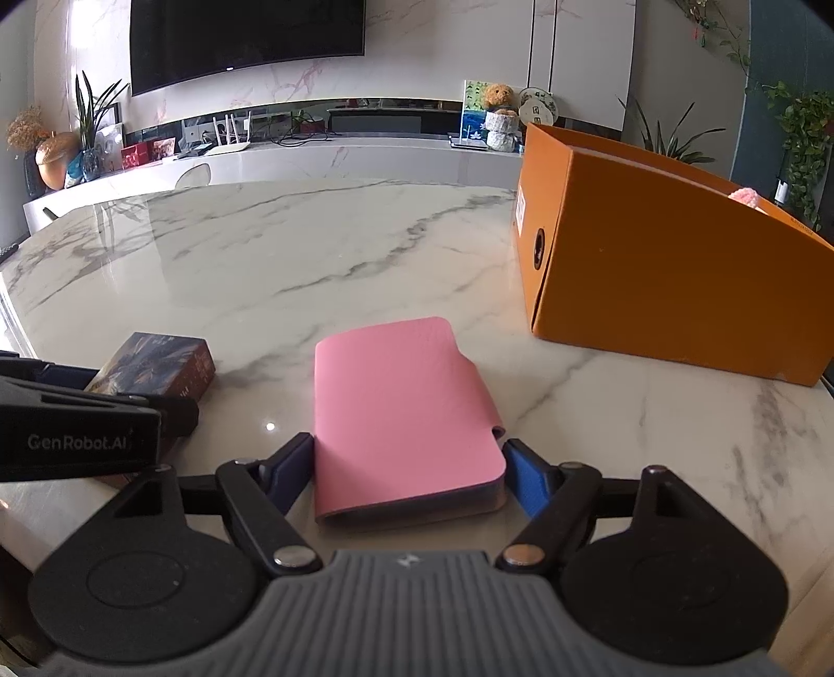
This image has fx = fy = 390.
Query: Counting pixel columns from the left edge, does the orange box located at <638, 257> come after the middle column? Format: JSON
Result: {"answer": "yes"}
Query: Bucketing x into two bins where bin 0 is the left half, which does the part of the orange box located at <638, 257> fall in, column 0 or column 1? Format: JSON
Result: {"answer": "column 1"}
